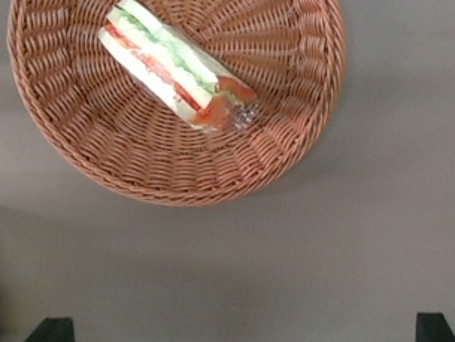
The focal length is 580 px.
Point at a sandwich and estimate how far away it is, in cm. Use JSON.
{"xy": [178, 64], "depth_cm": 46.1}
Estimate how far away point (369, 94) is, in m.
0.579
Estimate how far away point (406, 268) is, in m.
0.632
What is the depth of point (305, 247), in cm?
62.2
